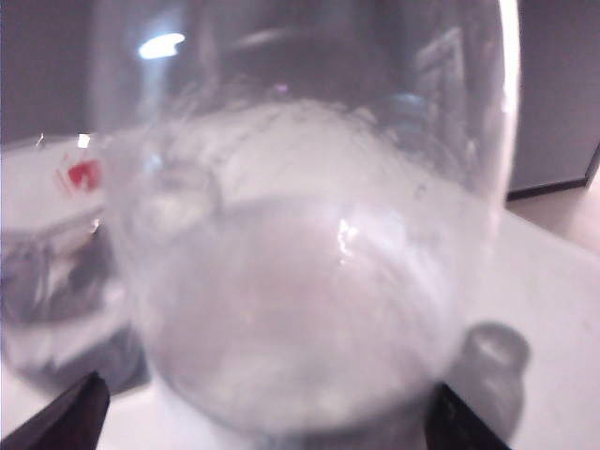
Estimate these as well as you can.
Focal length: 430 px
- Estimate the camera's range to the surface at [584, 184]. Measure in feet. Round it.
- ~7 feet
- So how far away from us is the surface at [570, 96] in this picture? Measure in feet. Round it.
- ~6 feet
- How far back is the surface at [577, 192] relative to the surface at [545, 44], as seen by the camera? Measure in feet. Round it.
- ~2 feet
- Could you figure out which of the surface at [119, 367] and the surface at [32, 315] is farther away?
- the surface at [32, 315]
